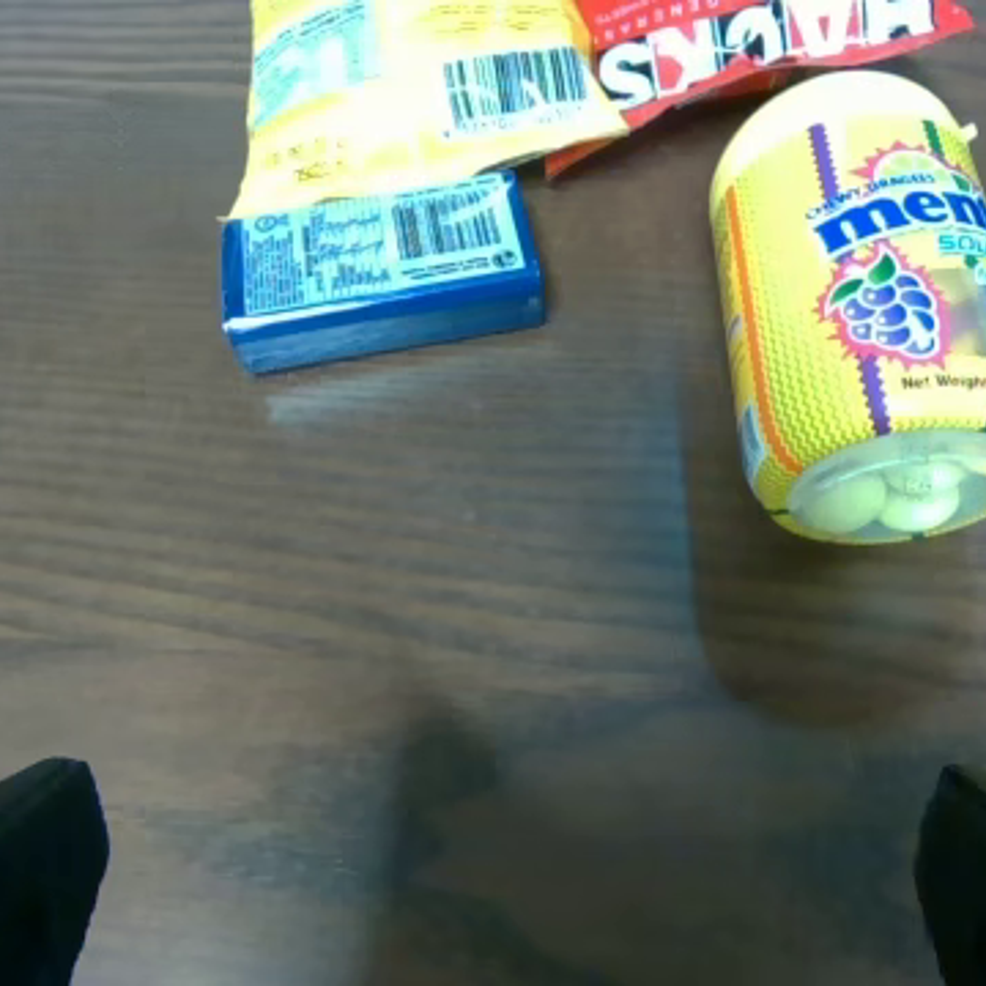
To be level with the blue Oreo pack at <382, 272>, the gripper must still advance 15 centimeters.
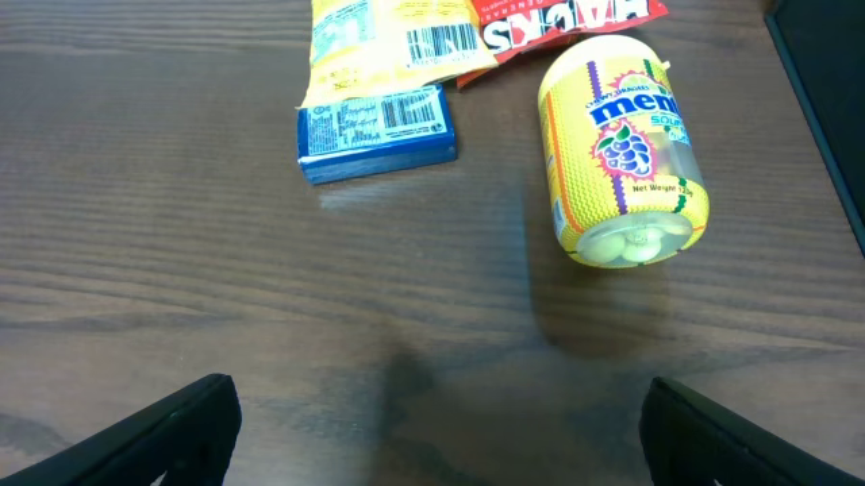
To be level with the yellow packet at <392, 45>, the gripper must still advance 19 centimeters.
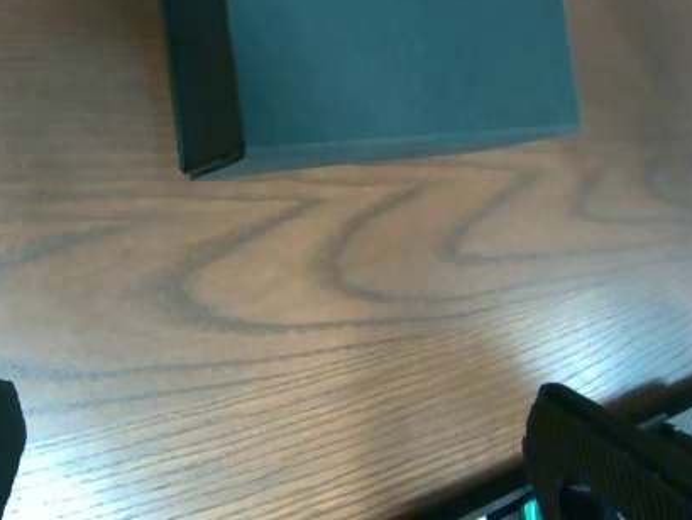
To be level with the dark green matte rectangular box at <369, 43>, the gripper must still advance 18 centimeters.
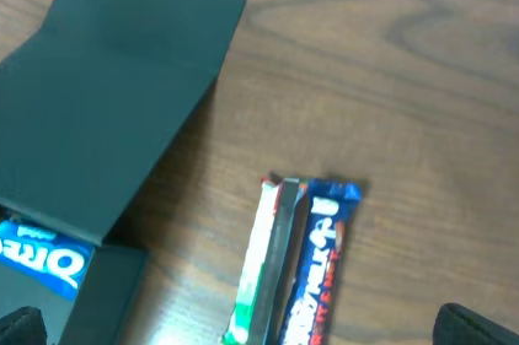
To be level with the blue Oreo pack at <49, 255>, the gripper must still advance 19 centimeters.
